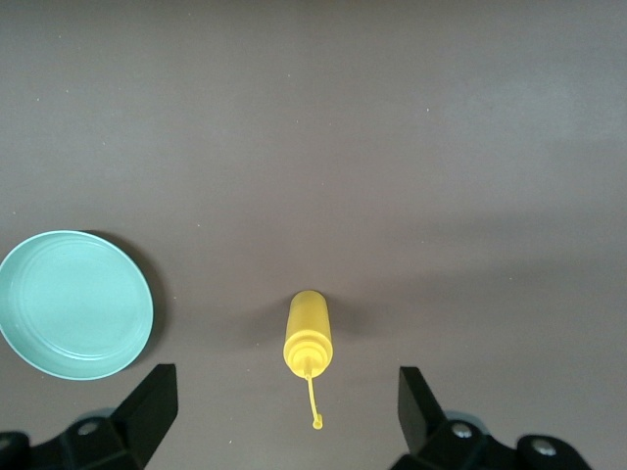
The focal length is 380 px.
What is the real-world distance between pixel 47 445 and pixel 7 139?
0.50 meters

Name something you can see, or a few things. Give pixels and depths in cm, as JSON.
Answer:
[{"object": "yellow bottle", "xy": [308, 338], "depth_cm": 36.2}]

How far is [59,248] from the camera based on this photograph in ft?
1.56

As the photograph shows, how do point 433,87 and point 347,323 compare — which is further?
point 347,323

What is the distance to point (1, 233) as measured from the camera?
18.97 inches

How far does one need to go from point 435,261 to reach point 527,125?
0.667 feet

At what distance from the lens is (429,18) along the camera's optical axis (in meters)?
0.44

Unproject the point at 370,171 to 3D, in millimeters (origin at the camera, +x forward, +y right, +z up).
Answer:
(474, 68, 81)

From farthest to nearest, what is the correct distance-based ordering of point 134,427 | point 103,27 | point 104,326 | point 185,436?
1. point 185,436
2. point 104,326
3. point 103,27
4. point 134,427

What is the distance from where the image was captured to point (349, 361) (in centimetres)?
52.1

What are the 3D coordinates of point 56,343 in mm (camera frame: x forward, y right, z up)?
(503, -348, -143)

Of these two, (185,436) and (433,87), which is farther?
(185,436)

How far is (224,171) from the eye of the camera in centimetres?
47.2

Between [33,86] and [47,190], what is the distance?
0.406 feet

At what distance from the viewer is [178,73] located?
0.45 metres

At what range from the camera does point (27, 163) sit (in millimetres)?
466

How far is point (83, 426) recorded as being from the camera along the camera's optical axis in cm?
10.6

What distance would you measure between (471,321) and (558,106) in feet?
0.97
